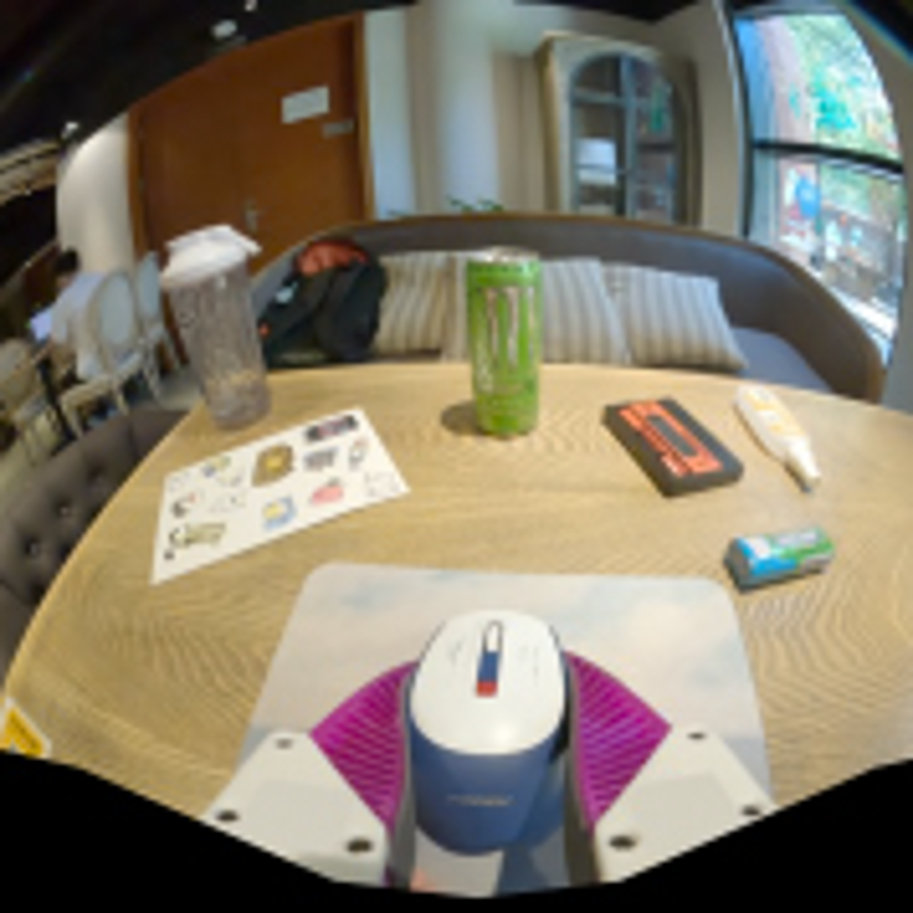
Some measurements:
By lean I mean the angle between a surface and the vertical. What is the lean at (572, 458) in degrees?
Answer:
90°.
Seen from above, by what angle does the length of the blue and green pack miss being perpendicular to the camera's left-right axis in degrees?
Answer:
88°.
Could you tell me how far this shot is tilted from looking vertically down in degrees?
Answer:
55°.
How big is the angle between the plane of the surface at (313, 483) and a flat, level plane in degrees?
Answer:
1°.
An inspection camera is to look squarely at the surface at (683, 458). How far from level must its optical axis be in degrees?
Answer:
89°.
